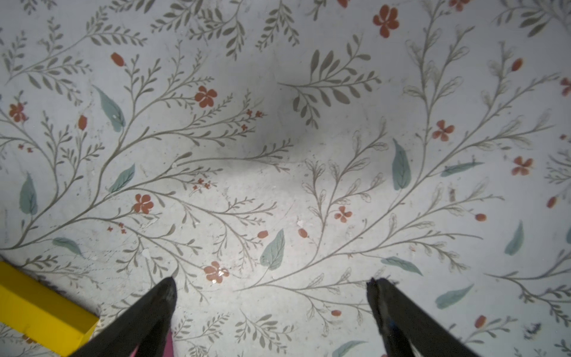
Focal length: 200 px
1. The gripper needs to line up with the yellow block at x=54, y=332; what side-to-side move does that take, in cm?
Left 17.5 centimetres
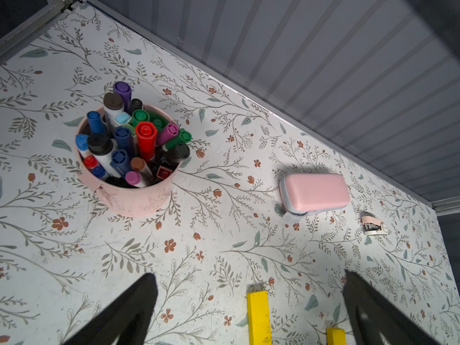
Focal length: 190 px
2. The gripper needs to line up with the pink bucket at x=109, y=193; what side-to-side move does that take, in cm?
Left 13.0 centimetres
